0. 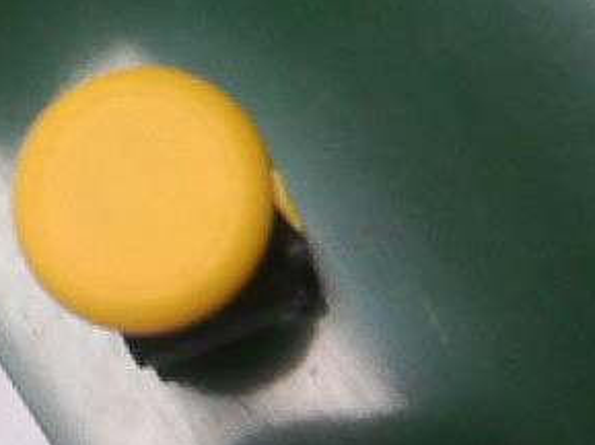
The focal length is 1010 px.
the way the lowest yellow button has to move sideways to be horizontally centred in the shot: right.
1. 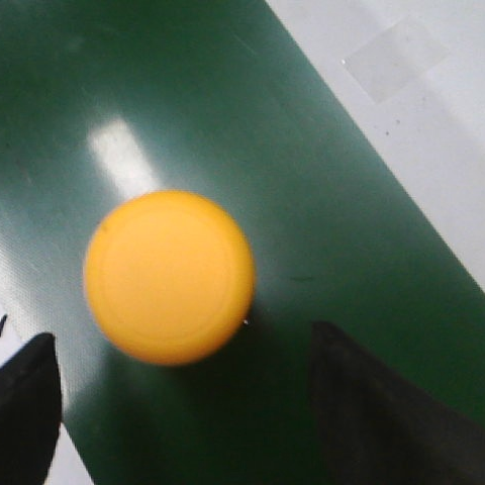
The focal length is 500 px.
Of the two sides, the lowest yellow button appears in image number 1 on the left.
